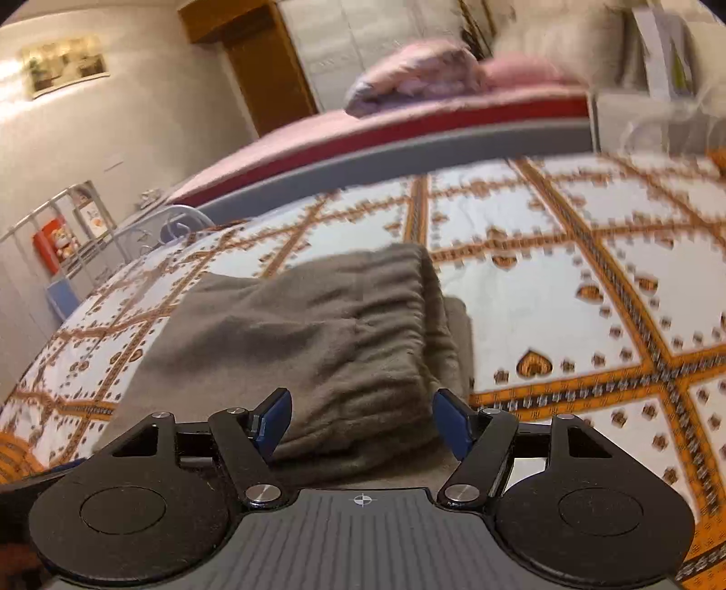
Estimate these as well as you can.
I want to know how far the spot at pixel 246,91 is from the camera. (in m) Tell me briefly.
Answer: That's 3.61 meters.
Please tell me the depth of the spot at pixel 404,341 as seen from the camera. (in m) Tell me briefly.
Answer: That's 0.19 meters.
Tell me if the spot at pixel 272,115 is beyond 2 meters from the camera. True or false?
Answer: true
What's the camera depth reading for the spot at pixel 86,274? (in m) Tell me briefly.
Answer: About 1.57 meters from the camera.
What depth would a depth sensor at the camera report for the spot at pixel 232,268? (in m) Tell me briefly.
Answer: It's roughly 0.52 meters from the lens.
